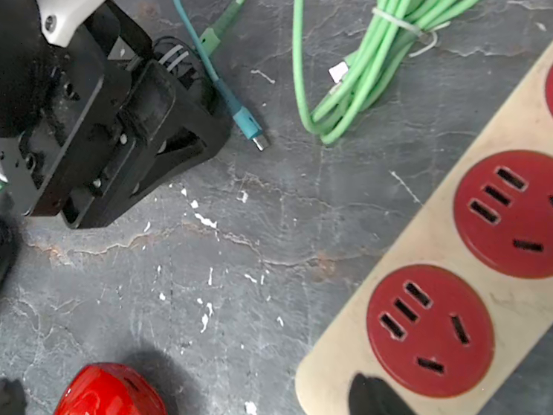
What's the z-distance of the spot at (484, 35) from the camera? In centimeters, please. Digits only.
21.4
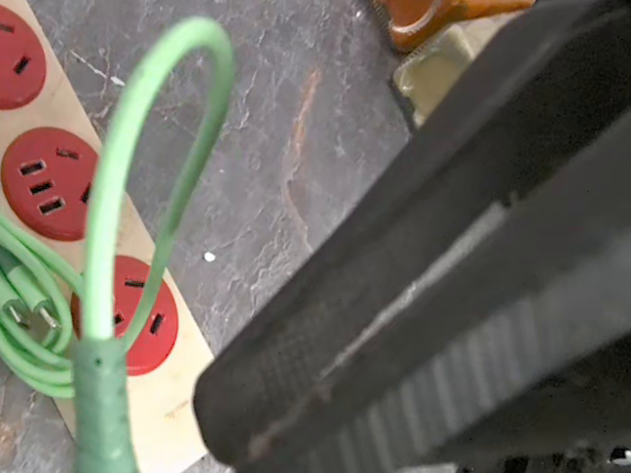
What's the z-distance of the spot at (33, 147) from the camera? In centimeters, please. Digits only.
19.4
